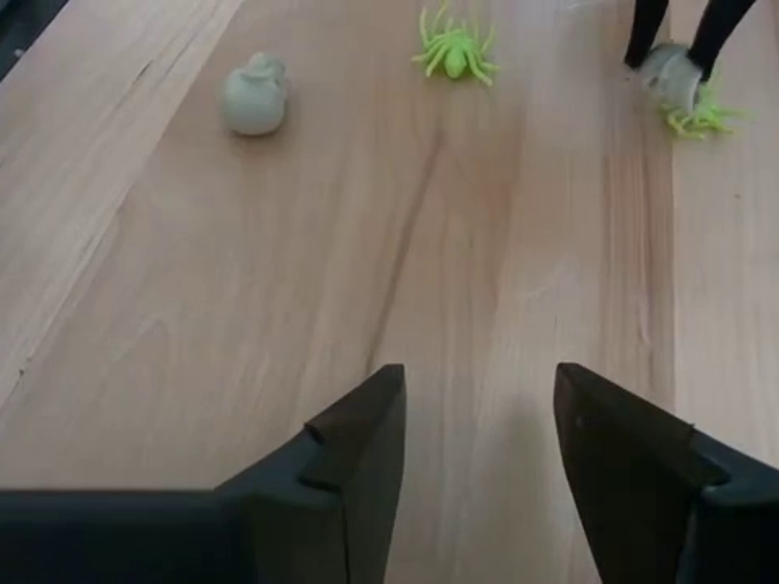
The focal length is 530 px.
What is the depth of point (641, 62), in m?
0.156
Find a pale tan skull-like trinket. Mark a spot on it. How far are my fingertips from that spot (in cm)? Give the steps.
Where the fingertips would meet: at (474, 385), depth ≈ 10.9 cm
Pale tan skull-like trinket: at (252, 94), depth ≈ 13.6 cm
Ahead = object depth - fingertip depth = 13.6 - 10.9 = 2.7 cm
Right of the fingertips ≈ -5.5 cm
Down from the fingertips ≈ -7.0 cm
Distance = sqrt(ahead^2 + right^2 + down^2) = sqrt(2.7^2 + (-5.5)^2 + (-7.0)^2) = 9.3 cm
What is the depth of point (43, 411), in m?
0.107
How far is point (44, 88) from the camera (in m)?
0.139
